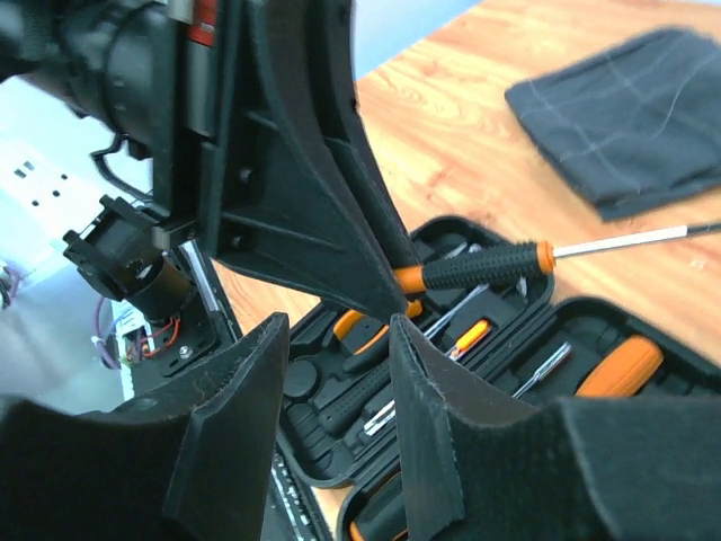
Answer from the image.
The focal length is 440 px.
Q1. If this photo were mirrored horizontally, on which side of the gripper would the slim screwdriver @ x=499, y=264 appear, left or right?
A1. left

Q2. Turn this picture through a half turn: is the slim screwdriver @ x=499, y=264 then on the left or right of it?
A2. left

